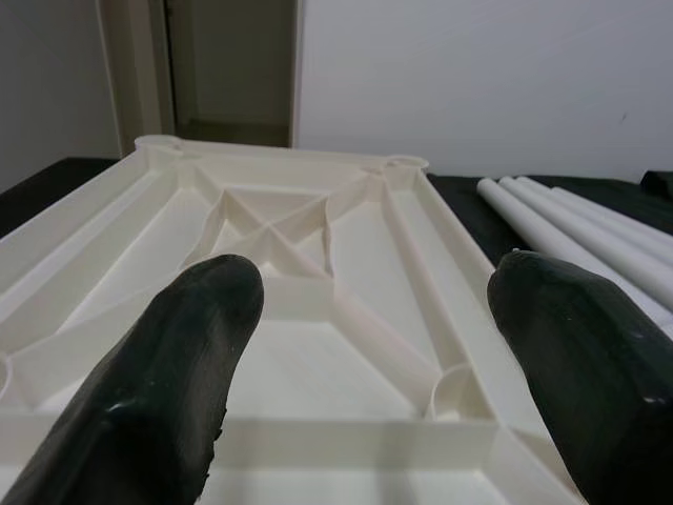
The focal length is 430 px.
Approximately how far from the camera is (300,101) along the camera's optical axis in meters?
0.611

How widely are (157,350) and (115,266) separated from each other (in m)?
0.258

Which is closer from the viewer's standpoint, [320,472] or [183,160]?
[320,472]

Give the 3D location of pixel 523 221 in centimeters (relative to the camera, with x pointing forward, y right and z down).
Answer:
(45.1, 19.2, -3.1)

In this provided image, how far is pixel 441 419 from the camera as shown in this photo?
210 mm

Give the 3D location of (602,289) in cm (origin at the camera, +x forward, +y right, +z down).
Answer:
(7.1, 4.3, 0.6)

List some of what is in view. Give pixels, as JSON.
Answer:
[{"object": "ribbed underside", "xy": [317, 305]}]

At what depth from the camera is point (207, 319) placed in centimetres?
7.2

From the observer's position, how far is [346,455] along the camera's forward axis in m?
0.184

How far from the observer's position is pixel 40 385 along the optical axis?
199 mm

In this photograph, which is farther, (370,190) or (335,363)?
(370,190)

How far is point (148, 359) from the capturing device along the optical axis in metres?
0.060

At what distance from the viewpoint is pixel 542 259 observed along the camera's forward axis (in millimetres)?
87

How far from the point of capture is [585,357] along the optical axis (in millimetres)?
66

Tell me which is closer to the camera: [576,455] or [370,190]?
[576,455]

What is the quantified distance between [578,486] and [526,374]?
22 millimetres

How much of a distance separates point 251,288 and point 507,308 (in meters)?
0.056
